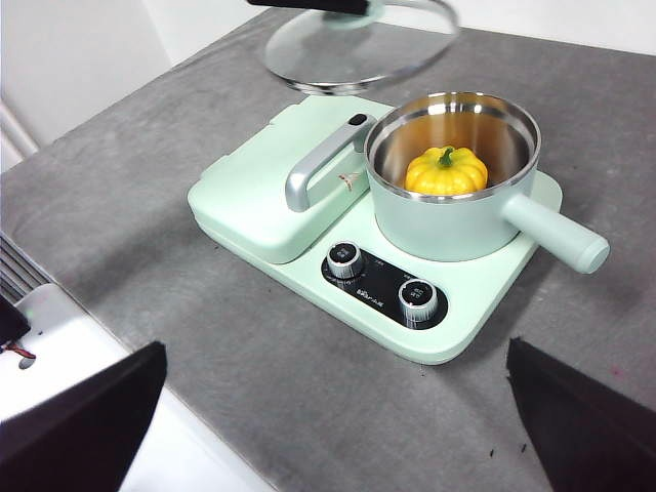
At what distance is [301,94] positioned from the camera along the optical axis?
0.801m

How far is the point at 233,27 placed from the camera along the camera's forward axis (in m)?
1.255

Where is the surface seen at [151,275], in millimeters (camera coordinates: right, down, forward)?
(-231, 38, 578)

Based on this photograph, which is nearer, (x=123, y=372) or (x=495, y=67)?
(x=123, y=372)

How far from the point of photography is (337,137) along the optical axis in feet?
1.593

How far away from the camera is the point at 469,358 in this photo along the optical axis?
43.2 cm

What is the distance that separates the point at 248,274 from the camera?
55.0 centimetres

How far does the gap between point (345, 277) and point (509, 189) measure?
16.6cm

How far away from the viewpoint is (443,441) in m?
0.387

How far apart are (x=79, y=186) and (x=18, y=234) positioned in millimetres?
112

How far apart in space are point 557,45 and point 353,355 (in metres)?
0.628

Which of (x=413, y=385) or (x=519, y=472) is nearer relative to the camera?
(x=519, y=472)

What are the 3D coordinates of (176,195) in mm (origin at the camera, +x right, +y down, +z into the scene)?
(-233, -72, 677)

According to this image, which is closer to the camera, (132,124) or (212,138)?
(212,138)

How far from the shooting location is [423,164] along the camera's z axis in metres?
0.461

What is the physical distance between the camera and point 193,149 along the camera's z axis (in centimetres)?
74.8

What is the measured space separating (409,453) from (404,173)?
10.31 inches
